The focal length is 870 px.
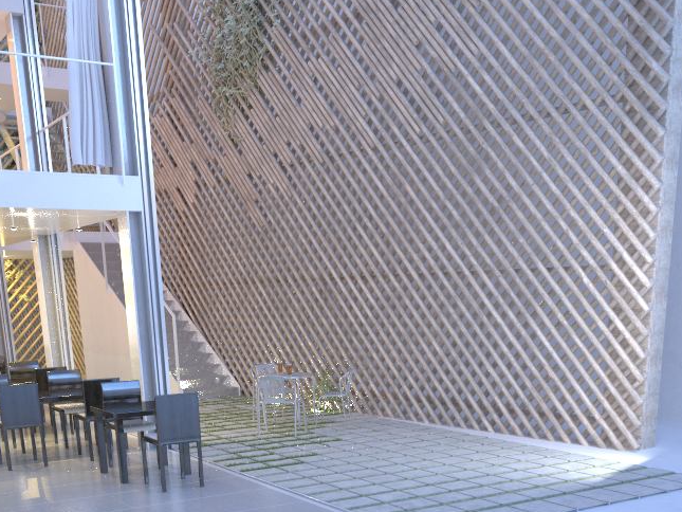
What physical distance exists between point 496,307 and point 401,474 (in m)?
1.60

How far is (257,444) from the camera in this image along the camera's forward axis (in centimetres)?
481

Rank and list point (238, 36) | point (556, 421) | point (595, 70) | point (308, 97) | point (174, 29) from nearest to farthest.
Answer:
point (556, 421)
point (595, 70)
point (308, 97)
point (238, 36)
point (174, 29)

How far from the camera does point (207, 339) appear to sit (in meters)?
8.06

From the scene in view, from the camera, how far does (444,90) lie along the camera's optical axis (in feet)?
18.1

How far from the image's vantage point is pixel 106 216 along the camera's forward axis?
5.04 meters

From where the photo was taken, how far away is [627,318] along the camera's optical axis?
4.57 meters

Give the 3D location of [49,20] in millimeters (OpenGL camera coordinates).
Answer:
(-2956, 2215, -10128)

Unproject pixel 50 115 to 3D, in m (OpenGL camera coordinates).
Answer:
(-3.05, 1.35, -10.15)

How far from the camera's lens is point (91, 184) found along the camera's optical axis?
4662mm

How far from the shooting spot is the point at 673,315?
5.45 m

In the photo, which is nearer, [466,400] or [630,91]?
[630,91]

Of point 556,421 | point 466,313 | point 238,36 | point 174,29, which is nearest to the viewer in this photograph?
point 556,421

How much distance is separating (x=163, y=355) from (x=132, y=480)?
3.34 feet

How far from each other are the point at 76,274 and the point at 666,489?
627cm

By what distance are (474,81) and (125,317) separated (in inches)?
147

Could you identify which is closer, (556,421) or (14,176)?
(14,176)

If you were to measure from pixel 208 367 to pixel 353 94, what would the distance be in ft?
8.24

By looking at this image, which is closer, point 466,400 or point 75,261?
point 466,400

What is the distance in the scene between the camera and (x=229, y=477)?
3.92m

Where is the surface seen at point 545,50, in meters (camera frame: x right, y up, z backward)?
(1.03, 0.96, -4.97)

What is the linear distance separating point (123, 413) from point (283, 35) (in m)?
3.61

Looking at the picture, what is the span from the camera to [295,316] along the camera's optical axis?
263 inches
